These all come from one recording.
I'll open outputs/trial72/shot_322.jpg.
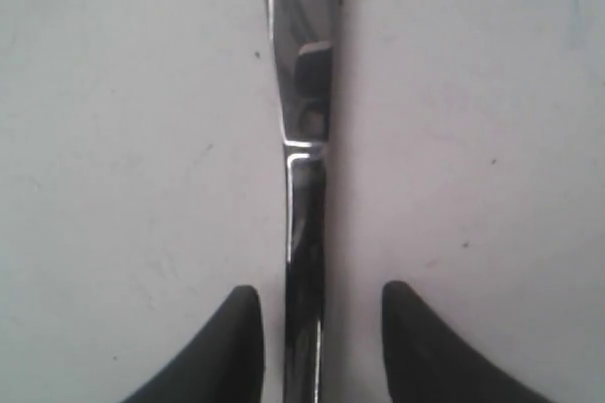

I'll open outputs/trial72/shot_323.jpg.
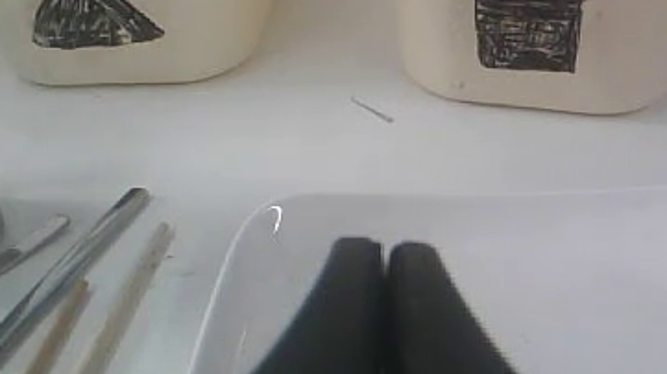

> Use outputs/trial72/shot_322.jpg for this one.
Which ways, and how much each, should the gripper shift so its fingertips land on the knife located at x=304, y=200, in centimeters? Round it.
0 cm left / 3 cm up / 1 cm forward
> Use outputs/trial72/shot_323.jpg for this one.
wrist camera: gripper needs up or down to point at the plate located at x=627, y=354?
down
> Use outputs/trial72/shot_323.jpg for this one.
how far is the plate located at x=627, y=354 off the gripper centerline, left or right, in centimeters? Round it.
10 cm right
